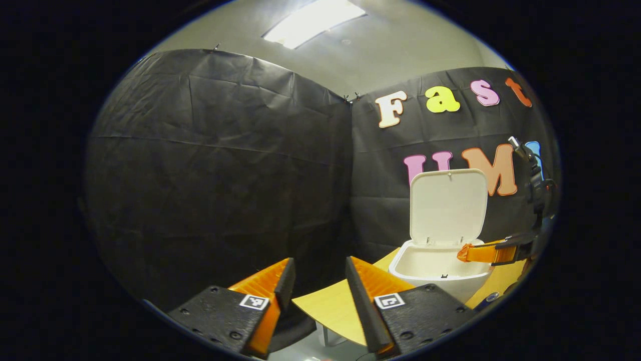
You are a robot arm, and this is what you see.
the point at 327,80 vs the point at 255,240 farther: the point at 327,80
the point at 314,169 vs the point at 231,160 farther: the point at 314,169
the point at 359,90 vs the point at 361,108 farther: the point at 359,90
